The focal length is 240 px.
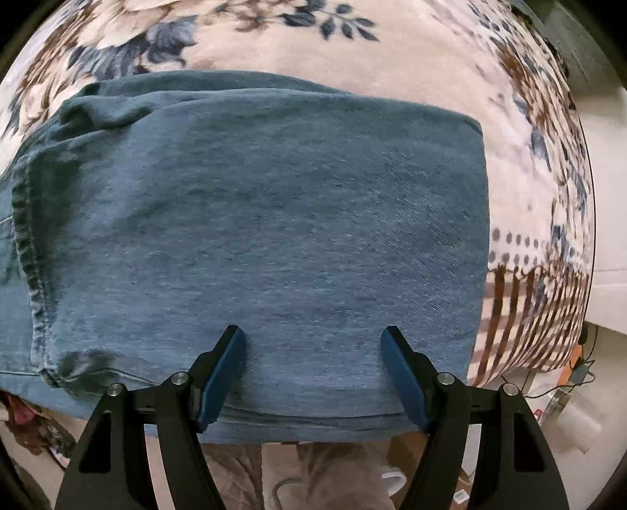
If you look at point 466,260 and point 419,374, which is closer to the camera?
point 419,374

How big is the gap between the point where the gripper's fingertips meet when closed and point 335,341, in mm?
24

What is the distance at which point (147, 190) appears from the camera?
82 millimetres

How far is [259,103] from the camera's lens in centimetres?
8.4

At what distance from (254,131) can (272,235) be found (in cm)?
4.6

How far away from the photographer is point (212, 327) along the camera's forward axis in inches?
3.85

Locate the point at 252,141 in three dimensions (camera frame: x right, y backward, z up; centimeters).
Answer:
(-2.4, -8.8, 5.1)

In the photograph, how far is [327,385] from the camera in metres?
0.111

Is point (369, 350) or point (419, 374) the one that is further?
point (369, 350)

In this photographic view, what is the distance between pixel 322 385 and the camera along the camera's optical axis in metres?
0.111

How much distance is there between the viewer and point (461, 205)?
4.19 inches

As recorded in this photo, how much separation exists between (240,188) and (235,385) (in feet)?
0.306

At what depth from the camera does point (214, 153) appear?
3.36 inches

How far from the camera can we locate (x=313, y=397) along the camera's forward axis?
0.111 m

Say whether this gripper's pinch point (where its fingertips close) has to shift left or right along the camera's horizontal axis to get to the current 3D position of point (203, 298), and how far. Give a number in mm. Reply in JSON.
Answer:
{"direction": "left", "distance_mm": 47}

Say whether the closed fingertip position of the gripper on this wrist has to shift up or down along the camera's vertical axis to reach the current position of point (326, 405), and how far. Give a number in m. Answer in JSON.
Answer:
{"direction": "down", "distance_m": 0.037}

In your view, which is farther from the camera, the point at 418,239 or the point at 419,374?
the point at 418,239

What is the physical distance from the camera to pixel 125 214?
8.2 centimetres

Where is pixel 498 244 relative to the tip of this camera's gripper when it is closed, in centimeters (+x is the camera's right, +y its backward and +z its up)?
(13.6, -0.8, 5.3)

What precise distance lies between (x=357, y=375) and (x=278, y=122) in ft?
0.406

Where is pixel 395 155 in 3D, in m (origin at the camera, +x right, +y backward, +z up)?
(0.039, -0.097, 0.051)

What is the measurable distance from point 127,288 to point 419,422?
0.425 feet

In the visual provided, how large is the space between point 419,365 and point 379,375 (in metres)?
0.040

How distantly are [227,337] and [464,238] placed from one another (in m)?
0.127

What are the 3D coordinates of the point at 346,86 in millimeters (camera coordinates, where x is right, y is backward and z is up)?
(19, -105, 99)
